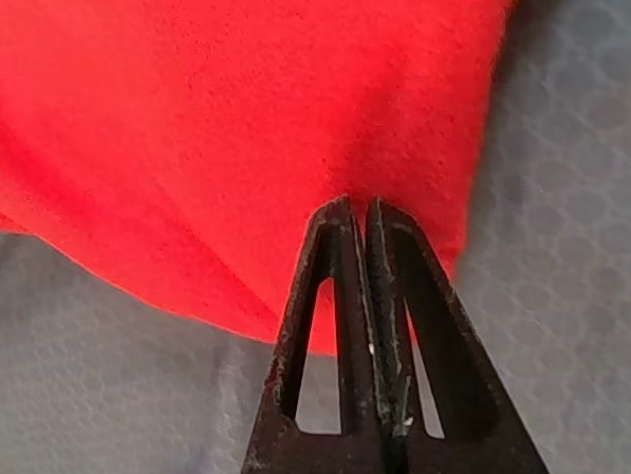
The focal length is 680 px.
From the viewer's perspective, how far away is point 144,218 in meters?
0.151

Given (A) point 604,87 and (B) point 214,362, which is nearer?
(A) point 604,87

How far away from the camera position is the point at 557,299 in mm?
140

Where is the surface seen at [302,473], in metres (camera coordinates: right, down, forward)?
(-0.002, 0.027, 0.078)

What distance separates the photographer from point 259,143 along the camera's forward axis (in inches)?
5.01

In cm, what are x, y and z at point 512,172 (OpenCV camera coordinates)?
(3.9, -1.3, 13.5)

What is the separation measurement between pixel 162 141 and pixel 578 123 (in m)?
0.081

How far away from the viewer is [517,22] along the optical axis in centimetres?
12.4

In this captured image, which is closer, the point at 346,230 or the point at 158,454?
the point at 346,230

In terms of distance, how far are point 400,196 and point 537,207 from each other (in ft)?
0.099

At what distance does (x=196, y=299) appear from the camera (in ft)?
0.496

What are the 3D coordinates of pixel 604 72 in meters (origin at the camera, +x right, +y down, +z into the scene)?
(0.051, -0.029, 0.121)

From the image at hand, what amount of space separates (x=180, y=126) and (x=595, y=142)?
0.079m

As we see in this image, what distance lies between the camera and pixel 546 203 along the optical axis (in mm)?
134

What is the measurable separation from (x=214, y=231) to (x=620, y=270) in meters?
0.081

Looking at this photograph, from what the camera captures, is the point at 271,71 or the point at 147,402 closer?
the point at 271,71

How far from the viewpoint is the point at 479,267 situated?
0.472 ft

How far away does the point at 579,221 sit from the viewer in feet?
0.437

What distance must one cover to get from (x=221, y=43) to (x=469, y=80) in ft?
0.146

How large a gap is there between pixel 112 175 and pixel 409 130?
6.9cm

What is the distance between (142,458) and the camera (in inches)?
9.10
